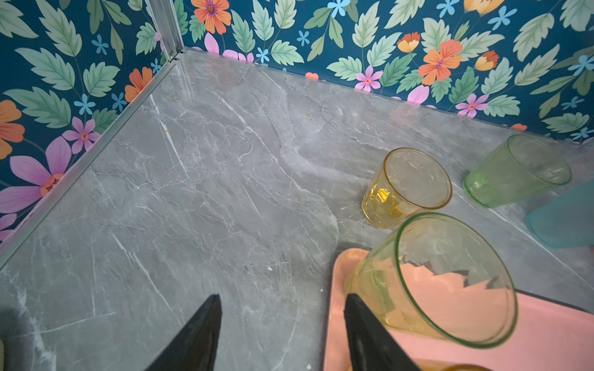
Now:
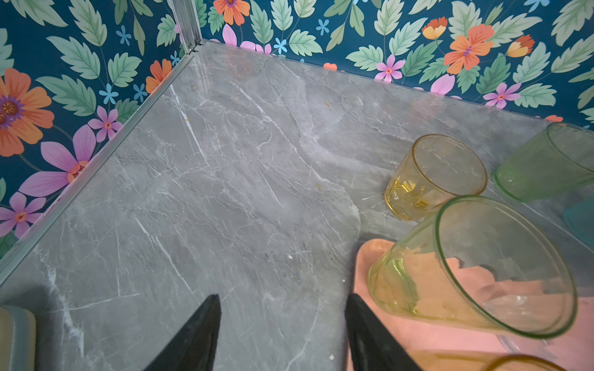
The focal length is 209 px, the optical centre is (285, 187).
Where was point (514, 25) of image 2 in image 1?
[480, 41]
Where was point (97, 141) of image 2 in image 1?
[73, 153]
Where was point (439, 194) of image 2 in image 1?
[409, 206]
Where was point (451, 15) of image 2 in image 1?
[423, 30]
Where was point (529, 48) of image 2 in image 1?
[494, 62]
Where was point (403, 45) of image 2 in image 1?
[380, 57]
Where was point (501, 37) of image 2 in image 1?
[469, 52]
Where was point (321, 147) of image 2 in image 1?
[302, 157]
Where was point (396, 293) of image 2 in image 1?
[367, 303]
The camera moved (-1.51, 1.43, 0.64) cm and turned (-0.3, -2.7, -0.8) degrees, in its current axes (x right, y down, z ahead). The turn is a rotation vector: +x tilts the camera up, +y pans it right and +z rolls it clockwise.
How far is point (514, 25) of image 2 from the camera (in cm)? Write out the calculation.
Match in image 1: (480, 41)
Lens distortion: small, but non-square pixels can throw off triangulation
Depth by eye ≈ 37.0 cm
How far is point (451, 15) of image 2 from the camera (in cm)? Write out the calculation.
Match in image 1: (423, 30)
Lens distortion: small, but non-square pixels can throw off triangulation
Depth by eye ≈ 38.1 cm
